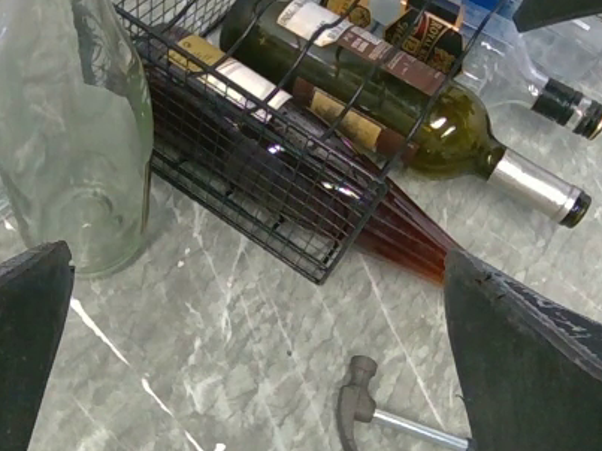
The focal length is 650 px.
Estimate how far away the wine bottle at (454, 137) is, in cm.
46.4
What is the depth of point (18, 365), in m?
0.119
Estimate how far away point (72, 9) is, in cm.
25.3
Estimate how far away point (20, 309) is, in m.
0.120
